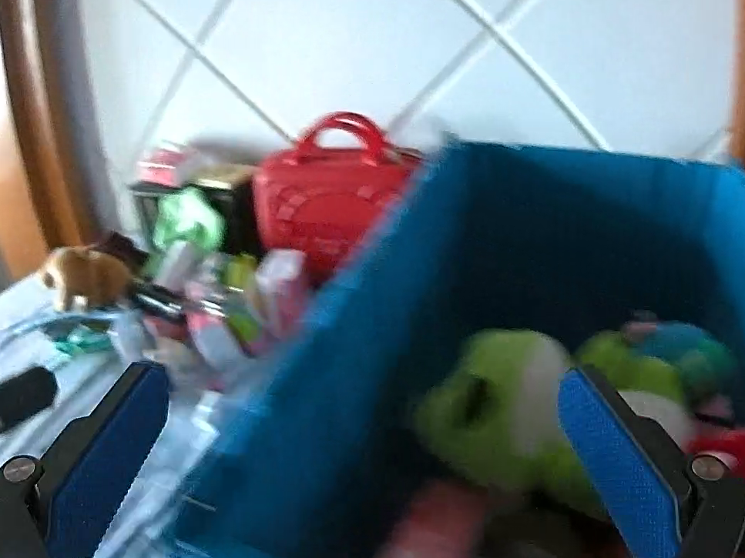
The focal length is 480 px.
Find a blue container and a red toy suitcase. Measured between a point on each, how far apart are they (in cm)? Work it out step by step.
Blue container: pixel (555, 242), depth ≈ 61.0 cm
Red toy suitcase: pixel (319, 197), depth ≈ 76.2 cm
Gap in the image plane ≈ 33.9 cm
Depth gap = 76.2 − 61.0 = 15.2 cm
Distance = √(gap in the image plane² + depth gap²) = √(33.9² + 15.2²) = 37.2 cm
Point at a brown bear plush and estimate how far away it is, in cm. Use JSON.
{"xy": [88, 280], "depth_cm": 70.6}
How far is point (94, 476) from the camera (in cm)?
7.3
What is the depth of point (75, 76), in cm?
102.1
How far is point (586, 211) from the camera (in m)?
0.58
